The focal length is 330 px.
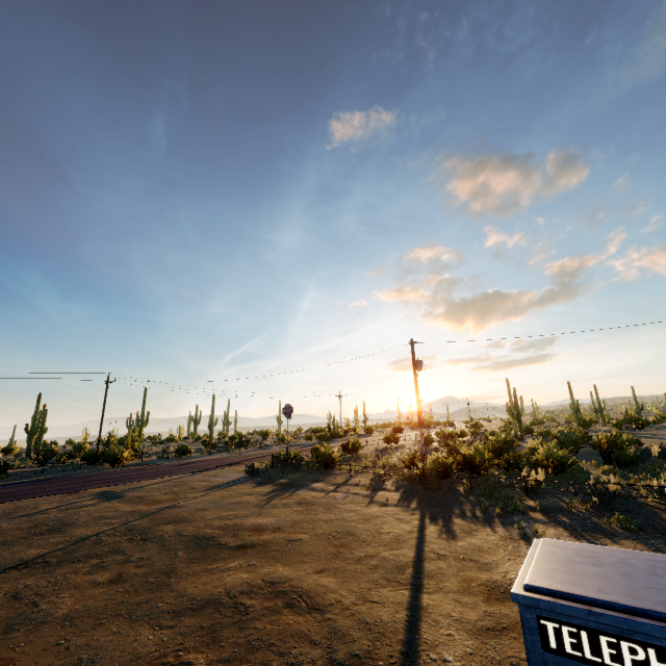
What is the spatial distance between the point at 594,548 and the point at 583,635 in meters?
0.86

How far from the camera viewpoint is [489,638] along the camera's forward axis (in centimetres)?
561

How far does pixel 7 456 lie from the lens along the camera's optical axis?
47.6 meters

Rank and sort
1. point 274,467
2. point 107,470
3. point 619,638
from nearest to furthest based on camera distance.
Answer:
point 619,638, point 274,467, point 107,470

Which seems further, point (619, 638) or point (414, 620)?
point (414, 620)

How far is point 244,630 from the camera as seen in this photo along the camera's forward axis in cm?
602

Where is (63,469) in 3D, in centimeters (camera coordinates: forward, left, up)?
(2753, 2224, -1131)

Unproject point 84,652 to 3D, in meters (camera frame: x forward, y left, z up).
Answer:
(5.57, 4.15, -5.36)

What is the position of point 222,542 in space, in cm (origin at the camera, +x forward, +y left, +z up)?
(1025, 341, -645)

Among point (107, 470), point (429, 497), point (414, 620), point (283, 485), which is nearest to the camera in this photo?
point (414, 620)

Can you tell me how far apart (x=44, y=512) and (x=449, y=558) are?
53.9ft

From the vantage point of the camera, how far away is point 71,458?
1475 inches

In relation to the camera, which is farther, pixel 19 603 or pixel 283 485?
pixel 283 485

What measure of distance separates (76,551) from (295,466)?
48.8 feet

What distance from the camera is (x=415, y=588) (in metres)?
7.30

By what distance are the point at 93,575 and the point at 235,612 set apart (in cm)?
454

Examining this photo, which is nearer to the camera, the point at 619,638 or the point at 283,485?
the point at 619,638

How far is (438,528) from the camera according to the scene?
11102mm

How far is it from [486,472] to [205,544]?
58.3 ft

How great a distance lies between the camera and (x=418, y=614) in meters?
6.32

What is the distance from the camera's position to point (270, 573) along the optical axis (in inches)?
319

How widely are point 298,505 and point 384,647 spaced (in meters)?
9.69

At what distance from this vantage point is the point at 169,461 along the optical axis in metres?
33.2
